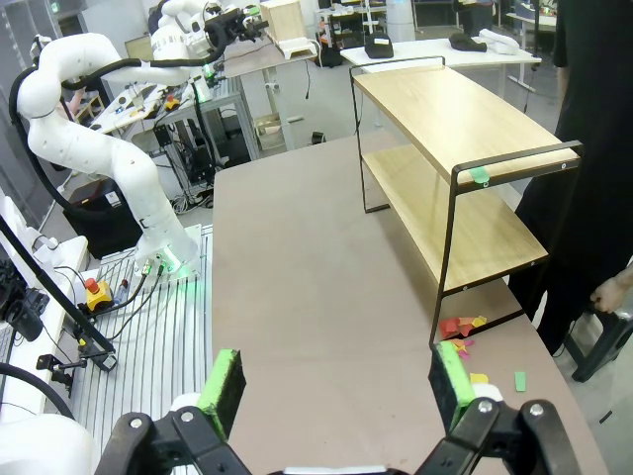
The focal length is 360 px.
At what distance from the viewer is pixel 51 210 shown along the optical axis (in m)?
3.291

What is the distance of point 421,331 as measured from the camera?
0.592 m

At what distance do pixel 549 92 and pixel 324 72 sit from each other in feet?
8.031

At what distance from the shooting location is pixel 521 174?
32.7cm

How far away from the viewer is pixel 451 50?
1585 millimetres

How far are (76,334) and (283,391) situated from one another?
0.720 meters

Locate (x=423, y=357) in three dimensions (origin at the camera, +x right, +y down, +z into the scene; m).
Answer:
(0.195, 0.182, 0.556)

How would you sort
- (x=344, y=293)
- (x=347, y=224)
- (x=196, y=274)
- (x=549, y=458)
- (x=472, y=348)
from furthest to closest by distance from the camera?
(x=196, y=274)
(x=347, y=224)
(x=344, y=293)
(x=472, y=348)
(x=549, y=458)

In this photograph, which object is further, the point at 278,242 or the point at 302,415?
the point at 278,242

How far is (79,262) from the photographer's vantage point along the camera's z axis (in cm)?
110.8

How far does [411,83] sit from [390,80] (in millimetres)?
45

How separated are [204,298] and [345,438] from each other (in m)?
0.605

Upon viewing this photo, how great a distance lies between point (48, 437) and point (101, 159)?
0.655 meters

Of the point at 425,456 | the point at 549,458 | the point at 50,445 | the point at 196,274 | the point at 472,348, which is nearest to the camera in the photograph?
the point at 549,458

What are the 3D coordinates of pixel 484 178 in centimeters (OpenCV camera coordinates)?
(17.7, -6.8, 32.5)

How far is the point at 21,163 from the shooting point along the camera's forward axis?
282.4 centimetres

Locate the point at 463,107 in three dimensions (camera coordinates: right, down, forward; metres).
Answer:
(0.219, -0.195, 0.444)

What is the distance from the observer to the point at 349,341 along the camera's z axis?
61.8cm

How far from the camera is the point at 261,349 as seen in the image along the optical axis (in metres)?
0.658

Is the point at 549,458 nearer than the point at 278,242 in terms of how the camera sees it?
Yes

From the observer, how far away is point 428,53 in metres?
1.598

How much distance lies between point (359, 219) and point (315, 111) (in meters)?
2.465
